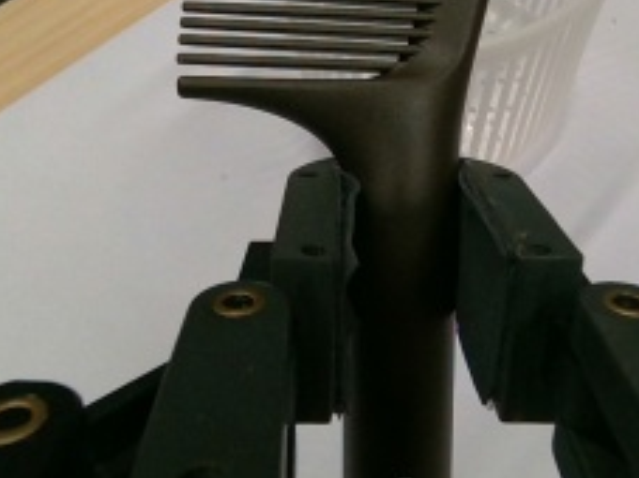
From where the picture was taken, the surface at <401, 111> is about 10 cm away.
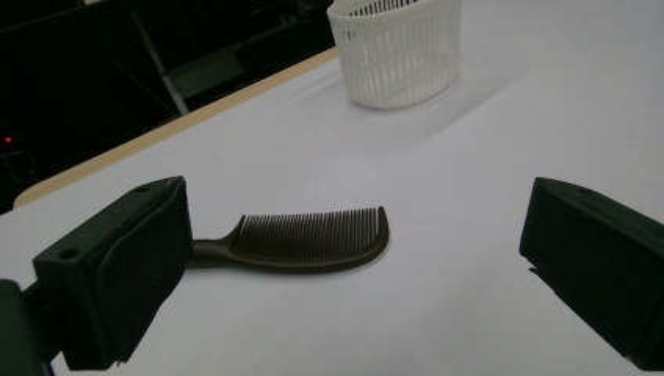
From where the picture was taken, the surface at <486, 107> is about 31 cm away.
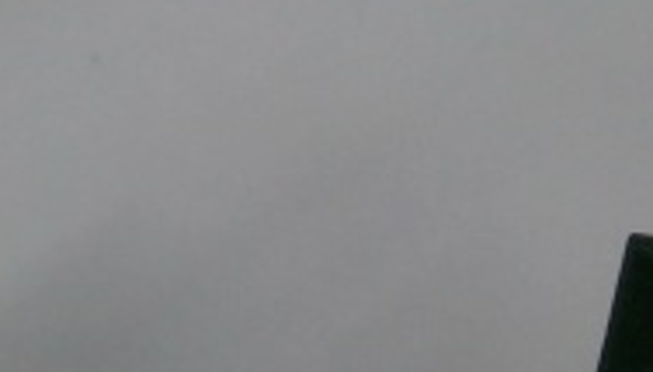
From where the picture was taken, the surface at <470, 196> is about 20 cm away.
